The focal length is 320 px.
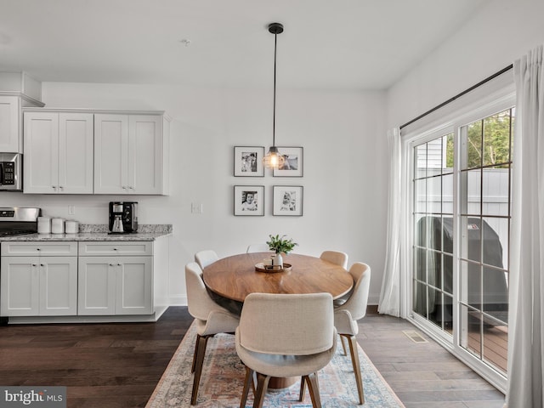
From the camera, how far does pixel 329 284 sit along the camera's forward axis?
201cm

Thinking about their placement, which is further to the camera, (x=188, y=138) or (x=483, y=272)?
(x=188, y=138)

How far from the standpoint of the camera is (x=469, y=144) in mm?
2676

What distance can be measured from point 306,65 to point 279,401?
312 centimetres

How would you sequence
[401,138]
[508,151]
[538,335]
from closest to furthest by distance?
[538,335]
[508,151]
[401,138]

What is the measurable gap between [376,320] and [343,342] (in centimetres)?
102

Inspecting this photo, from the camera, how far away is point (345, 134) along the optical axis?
417 cm

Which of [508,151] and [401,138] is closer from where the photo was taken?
[508,151]

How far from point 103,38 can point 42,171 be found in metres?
1.74

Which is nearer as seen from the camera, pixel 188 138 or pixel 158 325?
pixel 158 325

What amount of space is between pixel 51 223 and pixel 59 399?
235 cm

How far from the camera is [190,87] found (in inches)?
160

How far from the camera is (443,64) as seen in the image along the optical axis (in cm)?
288

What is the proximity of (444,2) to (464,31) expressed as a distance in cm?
38

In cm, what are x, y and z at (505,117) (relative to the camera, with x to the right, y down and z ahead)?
(167, -62, 228)

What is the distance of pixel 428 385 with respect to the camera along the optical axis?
2.27 metres

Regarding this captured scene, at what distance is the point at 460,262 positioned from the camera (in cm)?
275

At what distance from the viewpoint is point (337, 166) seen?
13.7 feet

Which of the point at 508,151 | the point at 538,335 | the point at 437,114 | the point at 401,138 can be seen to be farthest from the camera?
the point at 401,138

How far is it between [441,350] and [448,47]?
269 cm

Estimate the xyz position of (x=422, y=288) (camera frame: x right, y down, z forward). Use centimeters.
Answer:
(165, 92, 347)

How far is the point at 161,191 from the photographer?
146 inches

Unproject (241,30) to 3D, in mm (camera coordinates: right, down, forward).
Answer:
(-261, -1505, 2750)
